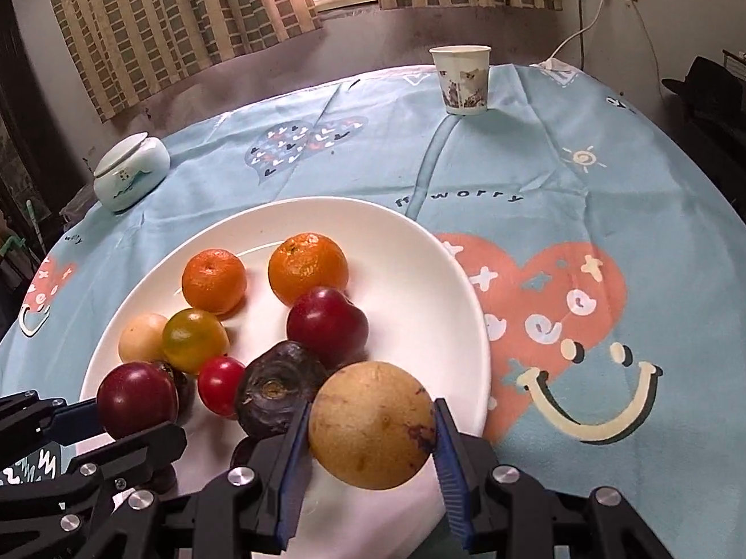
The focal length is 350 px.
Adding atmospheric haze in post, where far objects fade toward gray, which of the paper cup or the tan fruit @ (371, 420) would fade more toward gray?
The paper cup

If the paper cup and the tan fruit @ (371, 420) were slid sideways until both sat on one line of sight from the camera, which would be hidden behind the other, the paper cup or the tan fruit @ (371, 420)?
The paper cup

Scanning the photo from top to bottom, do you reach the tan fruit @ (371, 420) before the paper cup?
No

